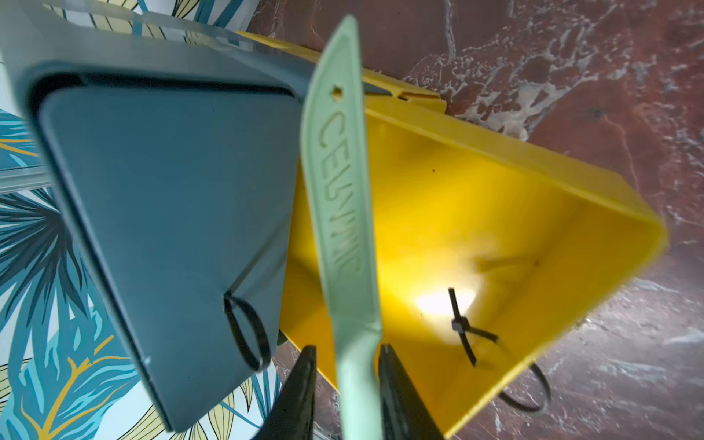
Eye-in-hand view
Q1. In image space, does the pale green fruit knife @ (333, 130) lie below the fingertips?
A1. No.

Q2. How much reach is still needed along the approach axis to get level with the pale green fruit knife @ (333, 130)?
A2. 9 millimetres.

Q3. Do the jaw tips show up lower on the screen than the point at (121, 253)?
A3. Yes.

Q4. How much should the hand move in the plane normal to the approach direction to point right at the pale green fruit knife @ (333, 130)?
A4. 4 millimetres left, 77 millimetres up.

